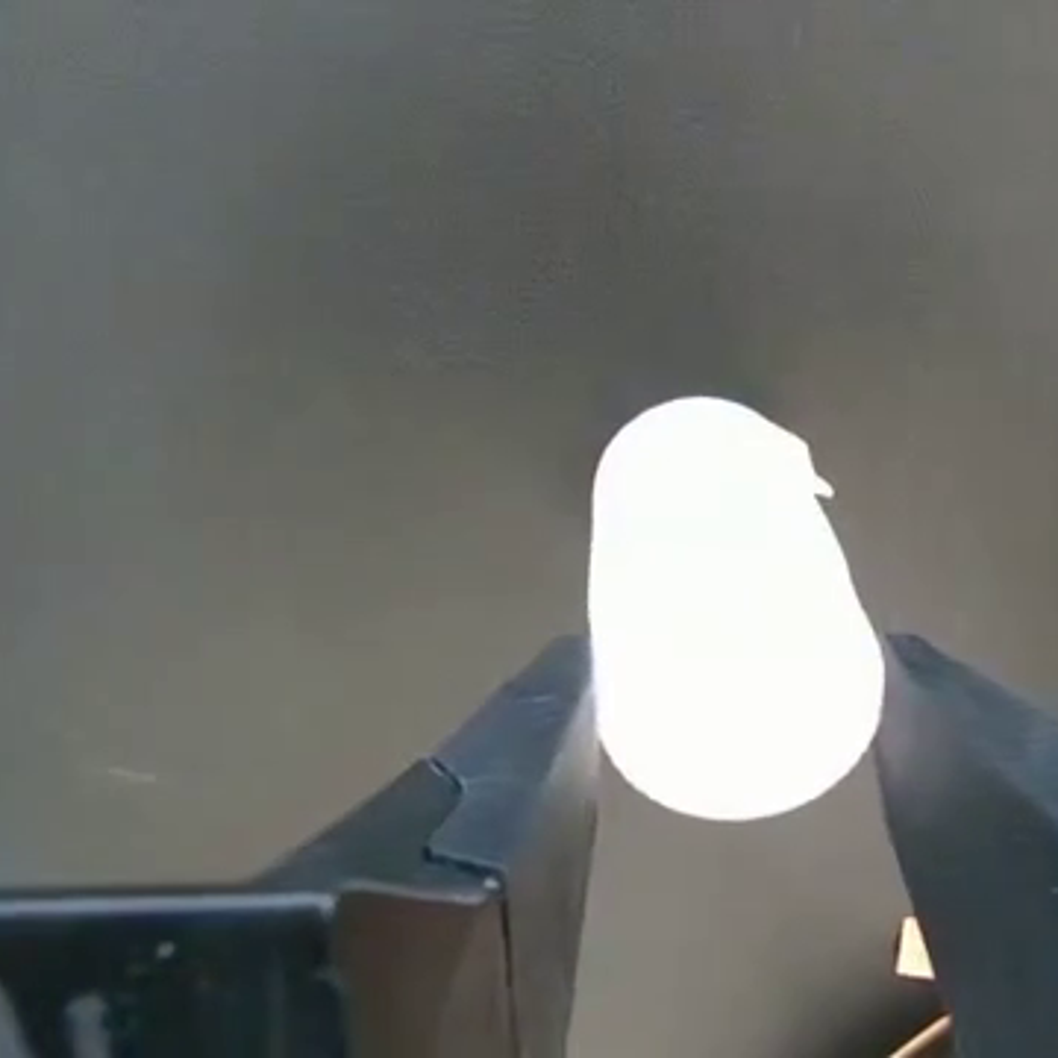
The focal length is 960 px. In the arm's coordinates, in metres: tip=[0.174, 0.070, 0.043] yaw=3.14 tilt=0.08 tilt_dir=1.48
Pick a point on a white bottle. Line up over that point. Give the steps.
White bottle: at (733, 615)
Going straight down, the gripper lands at: (763, 693)
Offset right in the image ≈ -0.004 m
Offset up in the image ≈ 0.016 m
Image right, in the arm's axes = (cos(yaw), sin(yaw)) = (cos(3.14), sin(3.14)) = (-1.000, 0.002)
Image up, in the arm's axes = (-sin(yaw), cos(yaw)) = (-0.002, -1.000)
Move = offset right * image right + offset up * image up = -0.004 * (-1.000, 0.002) + 0.016 * (-0.002, -1.000) = (0.004, -0.016) m
Goal = tip + move = (0.174, 0.070) + (0.004, -0.016) = (0.178, 0.054) m
Distance to move = sqrt(0.004^2 + (-0.016)^2) = 0.016 m
Lined up to begin with (within 0.02 m)? 0.016 < 0.02, so yes
